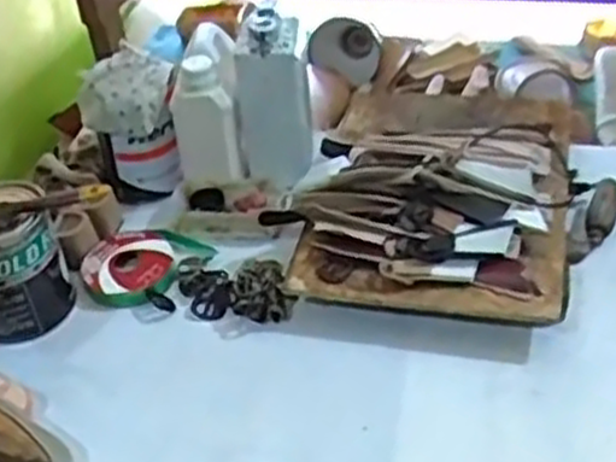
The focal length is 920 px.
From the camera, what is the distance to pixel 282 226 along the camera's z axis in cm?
100.1

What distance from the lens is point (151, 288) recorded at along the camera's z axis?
3.111ft

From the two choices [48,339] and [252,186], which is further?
[252,186]

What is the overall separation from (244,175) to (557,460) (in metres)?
0.464

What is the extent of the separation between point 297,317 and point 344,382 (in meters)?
0.092

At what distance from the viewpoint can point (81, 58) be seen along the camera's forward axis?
187.0 cm

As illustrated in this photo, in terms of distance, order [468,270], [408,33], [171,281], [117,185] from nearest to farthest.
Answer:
[468,270]
[171,281]
[117,185]
[408,33]

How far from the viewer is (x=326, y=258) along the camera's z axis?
90.7 cm

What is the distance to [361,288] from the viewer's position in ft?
2.888

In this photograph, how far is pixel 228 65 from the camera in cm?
97.8

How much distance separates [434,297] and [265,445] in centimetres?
21.0

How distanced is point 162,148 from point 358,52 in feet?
1.908

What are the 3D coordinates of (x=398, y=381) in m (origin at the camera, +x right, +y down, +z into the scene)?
(0.082, 0.137, 0.844)

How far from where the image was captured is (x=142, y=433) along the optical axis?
0.822m

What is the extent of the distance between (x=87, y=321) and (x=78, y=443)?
0.155 meters

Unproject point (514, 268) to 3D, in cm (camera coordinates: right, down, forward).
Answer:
(19.3, 3.5, 87.2)

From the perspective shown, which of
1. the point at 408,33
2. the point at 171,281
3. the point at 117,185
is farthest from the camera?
the point at 408,33

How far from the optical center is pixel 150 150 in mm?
1036

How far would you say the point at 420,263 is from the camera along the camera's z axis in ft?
2.869

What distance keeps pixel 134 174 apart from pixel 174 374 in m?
0.285

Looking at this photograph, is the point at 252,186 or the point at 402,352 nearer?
the point at 402,352

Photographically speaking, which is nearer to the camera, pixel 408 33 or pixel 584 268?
pixel 584 268

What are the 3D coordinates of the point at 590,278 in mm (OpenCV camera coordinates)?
(281, 47, 933)
